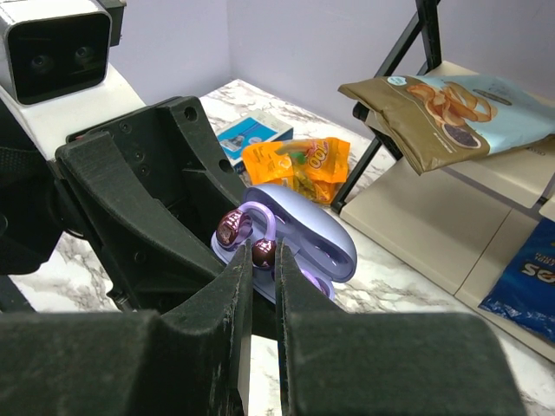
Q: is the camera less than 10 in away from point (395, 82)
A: nope
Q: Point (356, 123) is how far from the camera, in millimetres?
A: 821 mm
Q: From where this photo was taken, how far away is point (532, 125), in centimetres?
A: 39.1 cm
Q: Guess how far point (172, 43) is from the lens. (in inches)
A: 31.5 in
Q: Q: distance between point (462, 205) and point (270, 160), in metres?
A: 0.375 m
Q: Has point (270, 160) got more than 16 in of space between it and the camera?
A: yep
